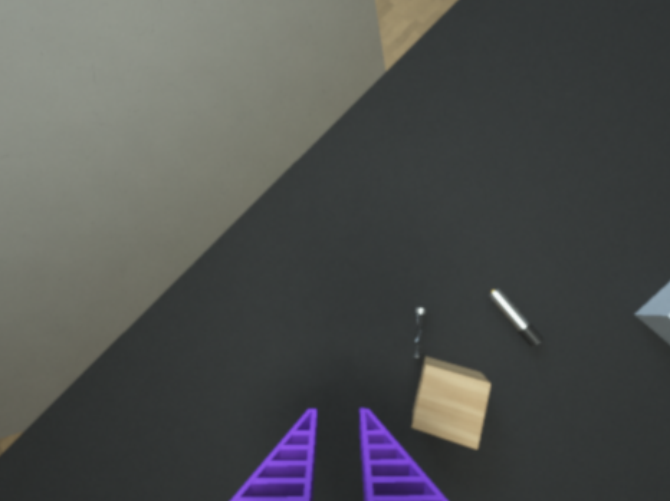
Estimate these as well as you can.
Q1. Please tell me the depth of the bolt seen at (419, 332) as seen from the camera. (in millimeters) Number only.
A1. 269

Q2. Is it more than 100 mm from the camera to the battery seen at (515, 317)?
A2. yes

Q3. Give me the range from the camera to the cube seen at (450, 402). (in millimeters) Number only.
A3. 226

